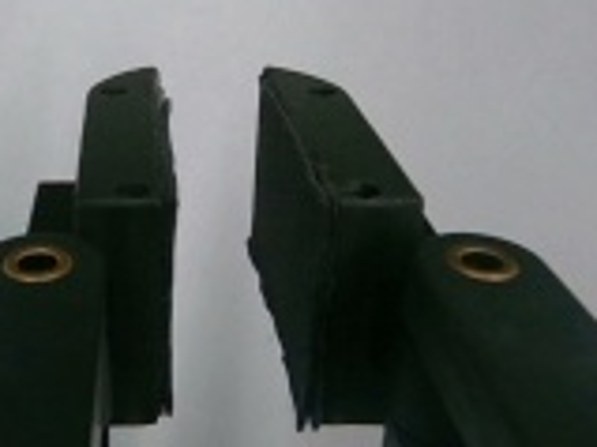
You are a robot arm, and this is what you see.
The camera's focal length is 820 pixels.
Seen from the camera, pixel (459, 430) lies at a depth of 7.0 cm.
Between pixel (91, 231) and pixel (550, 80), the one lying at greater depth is pixel (550, 80).
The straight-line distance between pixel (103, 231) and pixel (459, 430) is 3.7 cm.
